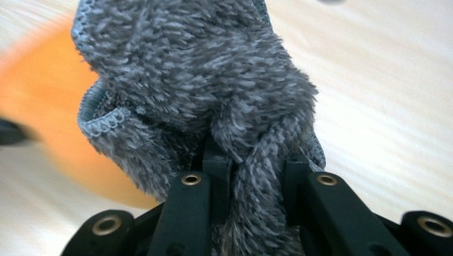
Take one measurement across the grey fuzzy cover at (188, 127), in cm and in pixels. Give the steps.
True size ≈ 8.2 cm
Edges: (80, 127), (312, 127)
Size in the image = 312 − 80 = 232 px
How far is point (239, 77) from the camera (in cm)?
7.4
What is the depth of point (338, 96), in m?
0.231
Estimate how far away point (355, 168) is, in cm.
20.5
